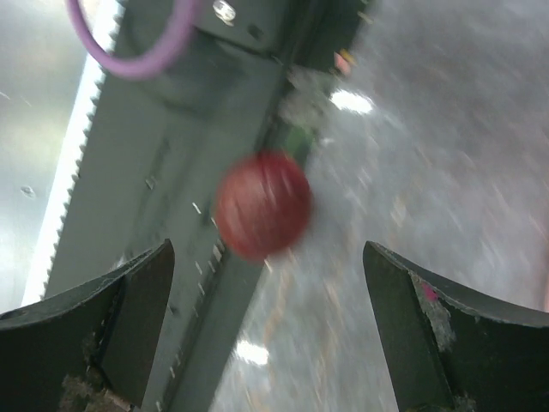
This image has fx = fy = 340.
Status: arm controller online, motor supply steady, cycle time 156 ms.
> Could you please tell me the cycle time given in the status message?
156 ms
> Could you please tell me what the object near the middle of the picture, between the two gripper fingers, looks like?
A round, dark red object
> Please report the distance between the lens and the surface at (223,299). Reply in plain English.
24.2 cm, roughly.
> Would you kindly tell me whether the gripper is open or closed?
Open
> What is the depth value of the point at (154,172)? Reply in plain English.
Close to 22.8 cm.
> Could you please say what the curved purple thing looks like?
A purple loop or ring
